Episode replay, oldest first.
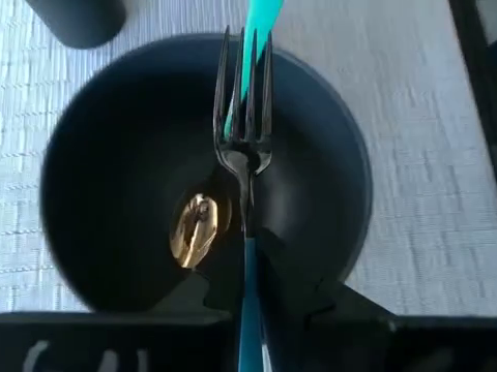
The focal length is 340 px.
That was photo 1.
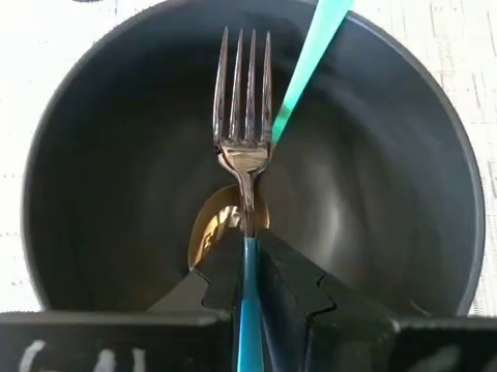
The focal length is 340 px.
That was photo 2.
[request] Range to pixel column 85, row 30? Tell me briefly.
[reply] Approximately 0.183 m.
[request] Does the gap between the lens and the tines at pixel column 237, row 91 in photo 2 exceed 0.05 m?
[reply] Yes.
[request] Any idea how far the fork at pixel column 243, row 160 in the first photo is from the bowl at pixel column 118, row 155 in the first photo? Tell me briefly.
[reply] Best guess: 0.105 m.
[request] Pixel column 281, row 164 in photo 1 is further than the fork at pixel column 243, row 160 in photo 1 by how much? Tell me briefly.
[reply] Something like 0.088 m.
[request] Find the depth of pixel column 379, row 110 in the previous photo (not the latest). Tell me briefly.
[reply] Pixel column 379, row 110 in the previous photo (not the latest) sits about 0.248 m away.
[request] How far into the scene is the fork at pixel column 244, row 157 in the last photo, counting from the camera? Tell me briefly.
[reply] Somewhere near 0.120 m.
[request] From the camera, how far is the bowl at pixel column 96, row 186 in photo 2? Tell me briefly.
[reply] Depth: 0.124 m.
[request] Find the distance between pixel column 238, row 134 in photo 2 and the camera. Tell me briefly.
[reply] It's 0.124 m away.
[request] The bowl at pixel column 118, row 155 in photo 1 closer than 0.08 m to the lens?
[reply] No.
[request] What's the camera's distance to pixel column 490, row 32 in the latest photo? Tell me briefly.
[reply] About 0.214 m.
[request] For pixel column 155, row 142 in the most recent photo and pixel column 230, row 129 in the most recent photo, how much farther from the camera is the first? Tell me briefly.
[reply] Around 0.024 m, I think.
